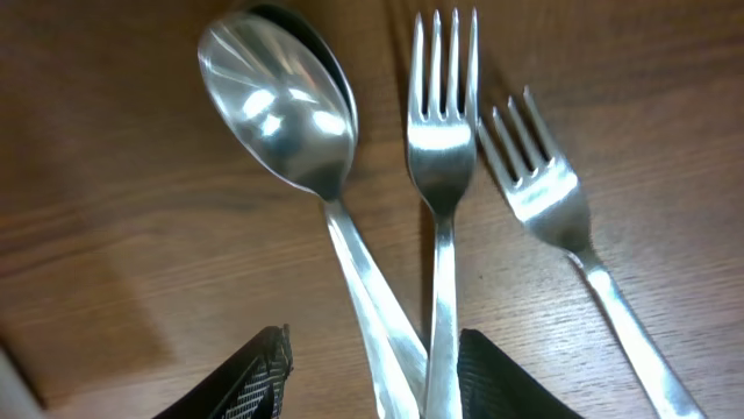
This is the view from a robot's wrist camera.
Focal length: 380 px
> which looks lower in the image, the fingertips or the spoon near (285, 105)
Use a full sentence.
The fingertips are lower in the image.
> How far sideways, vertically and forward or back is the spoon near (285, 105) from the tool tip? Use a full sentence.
The three-part move needed to put the fingertips on the spoon near (285, 105) is 29 millimetres left, 49 millimetres up and 63 millimetres forward.
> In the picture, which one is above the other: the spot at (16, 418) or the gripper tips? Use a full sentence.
The gripper tips appear above the spot at (16, 418) in the picture.
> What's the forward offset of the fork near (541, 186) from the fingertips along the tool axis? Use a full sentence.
Only counting the approach direction, the fork near (541, 186) is forward of the fingertip plane by 65 millimetres.
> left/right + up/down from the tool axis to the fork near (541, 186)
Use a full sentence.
The planar move that aligns the end effector with the fork near (541, 186) is 66 millimetres right and 18 millimetres up.
